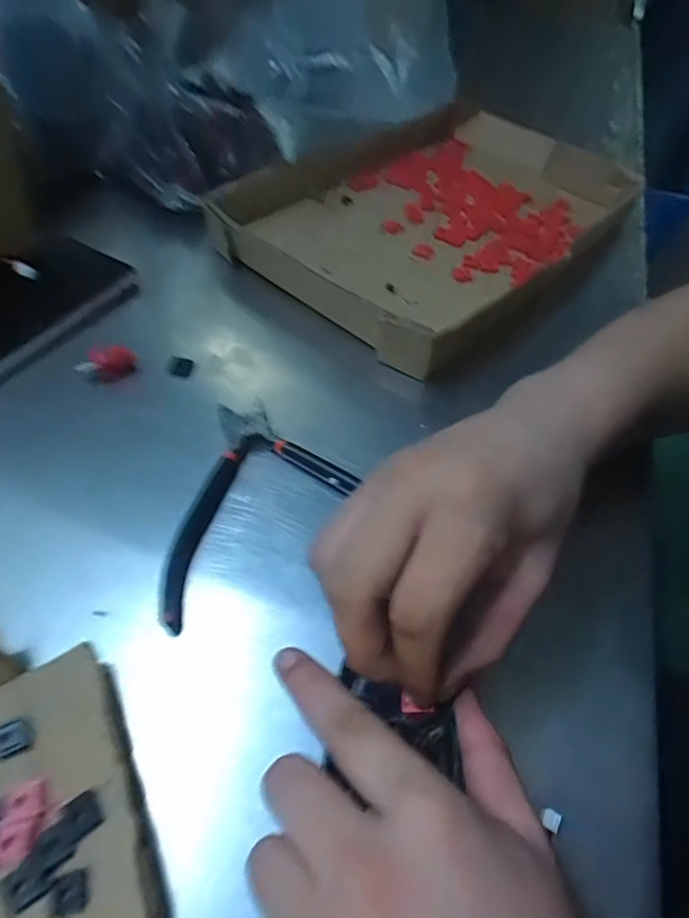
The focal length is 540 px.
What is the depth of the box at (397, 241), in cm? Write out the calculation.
Endpoints: (207, 219), (639, 183)
Actual size ≈ 36.0 cm
Size in the image = √((639 - 207)² + (219 - 183)²) = 433 px
Depth = focal length · actual size / size in the image = 540 · 36.0 / 433 = 44.9 cm
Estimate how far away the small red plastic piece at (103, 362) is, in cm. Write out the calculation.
Endpoints: (75, 370), (136, 358)
Actual size ≈ 3.9 cm
Size in the image = √((136 - 75)² + (370 - 358)²) = 62 px
Depth = focal length · actual size / size in the image = 540 · 3.9 / 62 = 34.0 cm
